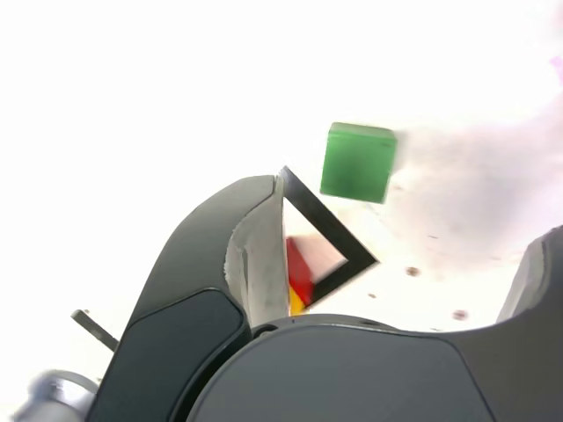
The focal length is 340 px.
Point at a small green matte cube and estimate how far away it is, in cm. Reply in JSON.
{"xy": [361, 151], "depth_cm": 19.6}
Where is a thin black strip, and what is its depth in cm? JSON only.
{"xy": [79, 316], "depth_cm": 36.1}
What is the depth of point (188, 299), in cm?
7.1
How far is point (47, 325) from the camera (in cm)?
37.7
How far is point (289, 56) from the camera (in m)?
0.223
